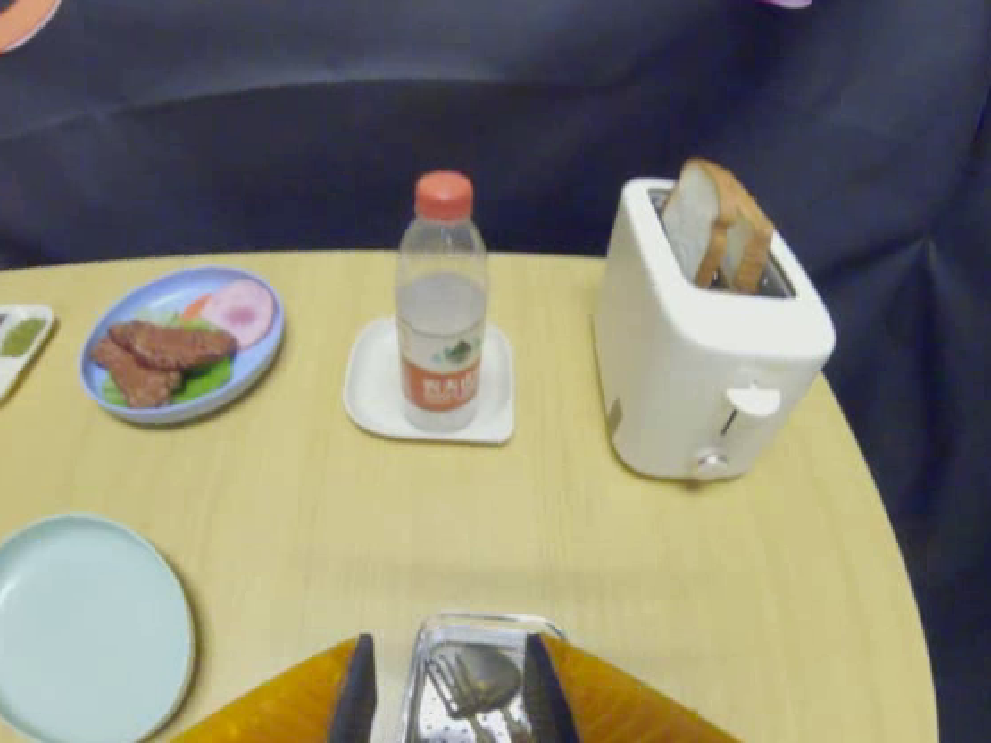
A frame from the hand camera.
In a mirror-image copy of this picture, where would the small bottle at (445, 254) be relative to the toaster: left or right?
Answer:
right
If the photo were cut along a vertical line running between the toaster and the small bottle at (445, 254), which piece would hold the toaster, the left or right one?
Answer:
right
